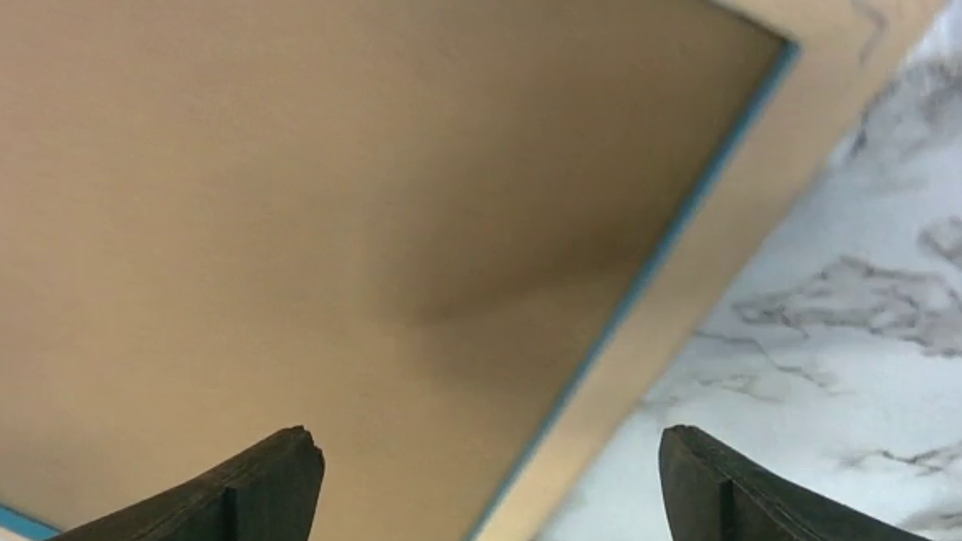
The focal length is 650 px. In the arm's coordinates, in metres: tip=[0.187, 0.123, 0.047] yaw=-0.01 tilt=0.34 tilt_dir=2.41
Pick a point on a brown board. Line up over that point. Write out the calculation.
Brown board: at (354, 197)
Going straight down, the gripper lands at: (525, 354)
Error right in the image ≈ -0.044 m
Error up in the image ≈ 0.041 m
Image right, in the arm's axes = (cos(yaw), sin(yaw)) = (cos(-0.01), sin(-0.01)) = (1.000, -0.010)
Image up, in the arm's axes = (-sin(yaw), cos(yaw)) = (0.010, 1.000)
Move = error right · image right + error up · image up = -0.044 · (1.000, -0.010) + 0.041 · (0.010, 1.000) = (-0.044, 0.041) m
Goal = tip + move = (0.187, 0.123) + (-0.044, 0.041) = (0.143, 0.164) m
Length of the move = √((-0.044)² + 0.041²) = 0.060 m
Already lined up (within 0.02 m)? 0.060 ≥ 0.02, so no
